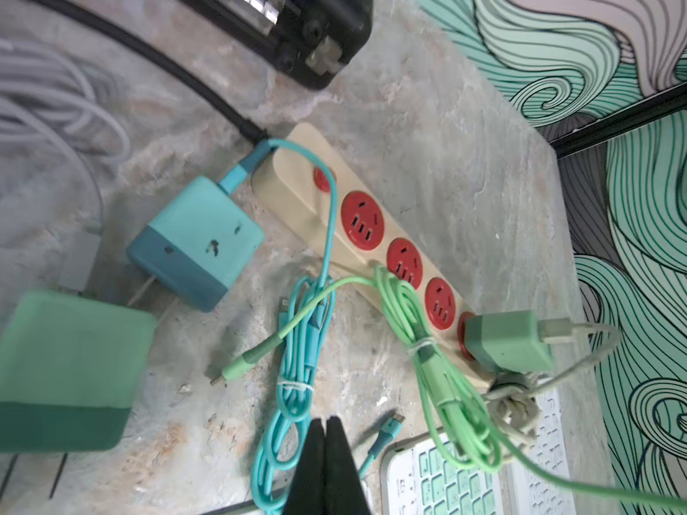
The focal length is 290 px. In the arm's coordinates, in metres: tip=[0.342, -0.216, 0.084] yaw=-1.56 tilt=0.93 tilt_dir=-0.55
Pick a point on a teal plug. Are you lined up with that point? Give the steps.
Teal plug: at (392, 423)
Where the gripper would land if it went straight down: (244, 399)
Gap right in the picture ≈ 0.107 m
Gap up in the picture ≈ -0.023 m
Picture right, in the arm's axes = (cos(yaw), sin(yaw)) = (cos(-1.56), sin(-1.56)) = (0.011, -1.000)
Picture up, in the arm's axes = (-sin(yaw), cos(yaw)) = (1.000, 0.011)
Move = gap right × picture right + gap up × picture up = 0.107 × (0.011, -1.000) + (-0.023) × (1.000, 0.011) = (-0.022, -0.107) m
Goal = tip + move = (0.342, -0.216) + (-0.022, -0.107) = (0.320, -0.323) m
Length of the move = √((-0.022)² + (-0.107)²) = 0.109 m
Lined up (within 0.02 m)? 0.109 ≥ 0.02, so no
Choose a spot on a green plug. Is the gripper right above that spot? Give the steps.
Green plug: at (226, 372)
Where the gripper would land if it went straight down: (244, 399)
Gap right in the picture ≈ -0.013 m
Gap up in the picture ≈ 0.014 m
Picture right, in the arm's axes = (cos(yaw), sin(yaw)) = (cos(-1.56), sin(-1.56)) = (0.011, -1.000)
Picture up, in the arm's axes = (-sin(yaw), cos(yaw)) = (1.000, 0.011)
Move = gap right × picture right + gap up × picture up = -0.013 × (0.011, -1.000) + 0.014 × (1.000, 0.011) = (0.014, 0.013) m
Goal = tip + move = (0.342, -0.216) + (0.014, 0.013) = (0.356, -0.203) m
Length of the move = √(0.014² + 0.013²) = 0.019 m
Lined up (within 0.02 m)? 0.019 < 0.02, so yes
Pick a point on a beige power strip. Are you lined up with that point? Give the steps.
Beige power strip: at (297, 187)
Where the gripper would land if it went straight down: (244, 399)
Gap right in the picture ≈ 0.012 m
Gap up in the picture ≈ 0.108 m
Picture right, in the arm's axes = (cos(yaw), sin(yaw)) = (cos(-1.56), sin(-1.56)) = (0.011, -1.000)
Picture up, in the arm's axes = (-sin(yaw), cos(yaw)) = (1.000, 0.011)
Move = gap right × picture right + gap up × picture up = 0.012 × (0.011, -1.000) + 0.108 × (1.000, 0.011) = (0.108, -0.011) m
Goal = tip + move = (0.342, -0.216) + (0.108, -0.011) = (0.450, -0.227) m
Length of the move = √(0.108² + (-0.011)²) = 0.109 m
Lined up (within 0.02 m)? 0.109 ≥ 0.02, so no
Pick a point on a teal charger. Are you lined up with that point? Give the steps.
Teal charger: at (194, 235)
Where the gripper would land if it went straight down: (244, 399)
Gap right in the picture ≈ -0.038 m
Gap up in the picture ≈ 0.069 m
Picture right, in the arm's axes = (cos(yaw), sin(yaw)) = (cos(-1.56), sin(-1.56)) = (0.011, -1.000)
Picture up, in the arm's axes = (-sin(yaw), cos(yaw)) = (1.000, 0.011)
Move = gap right × picture right + gap up × picture up = -0.038 × (0.011, -1.000) + 0.069 × (1.000, 0.011) = (0.069, 0.039) m
Goal = tip + move = (0.342, -0.216) + (0.069, 0.039) = (0.411, -0.177) m
Length of the move = √(0.069² + 0.039²) = 0.079 m
Lined up (within 0.02 m)? 0.079 ≥ 0.02, so no
